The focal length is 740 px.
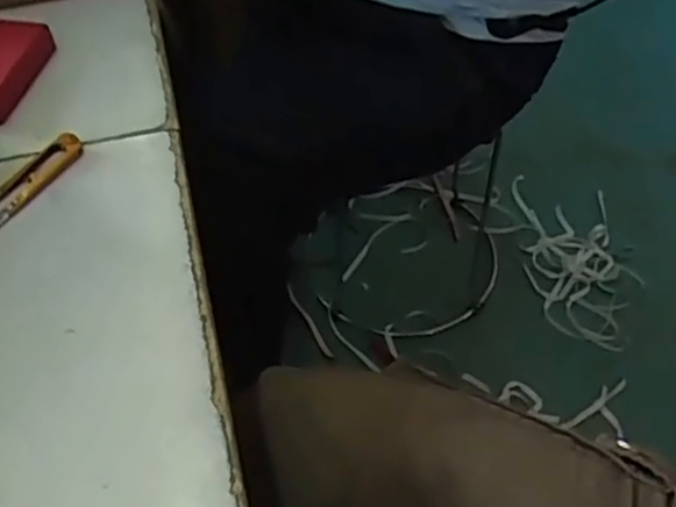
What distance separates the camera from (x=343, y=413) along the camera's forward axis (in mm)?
455

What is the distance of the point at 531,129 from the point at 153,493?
1285 mm

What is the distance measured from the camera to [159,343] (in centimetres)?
39.3

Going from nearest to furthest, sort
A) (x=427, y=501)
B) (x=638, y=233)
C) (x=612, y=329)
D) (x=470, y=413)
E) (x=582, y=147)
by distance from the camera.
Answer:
(x=427, y=501)
(x=470, y=413)
(x=612, y=329)
(x=582, y=147)
(x=638, y=233)

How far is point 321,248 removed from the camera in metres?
1.32

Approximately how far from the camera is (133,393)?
37.4cm

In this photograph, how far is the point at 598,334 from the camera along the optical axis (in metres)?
1.29

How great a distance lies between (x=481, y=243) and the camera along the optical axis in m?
1.41

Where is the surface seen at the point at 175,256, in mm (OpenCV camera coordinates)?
(-95, 2, 428)

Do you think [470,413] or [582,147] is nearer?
[470,413]

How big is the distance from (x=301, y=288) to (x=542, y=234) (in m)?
0.49

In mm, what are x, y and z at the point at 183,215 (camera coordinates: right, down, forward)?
(-94, -23, 446)

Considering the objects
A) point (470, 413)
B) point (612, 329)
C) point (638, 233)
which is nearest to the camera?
point (470, 413)

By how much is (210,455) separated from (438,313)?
39.25 inches

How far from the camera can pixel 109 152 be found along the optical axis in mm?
481

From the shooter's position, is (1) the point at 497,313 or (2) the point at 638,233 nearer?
(1) the point at 497,313

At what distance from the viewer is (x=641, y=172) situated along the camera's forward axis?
1.58 m

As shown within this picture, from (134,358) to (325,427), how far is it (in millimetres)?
127

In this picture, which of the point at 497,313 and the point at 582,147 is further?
the point at 582,147

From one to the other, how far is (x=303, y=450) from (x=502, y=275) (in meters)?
0.99

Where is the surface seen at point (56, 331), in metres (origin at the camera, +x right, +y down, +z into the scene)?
(-0.153, 0.043, 0.399)

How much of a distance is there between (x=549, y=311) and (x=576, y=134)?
401 mm

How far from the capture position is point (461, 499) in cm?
41.5
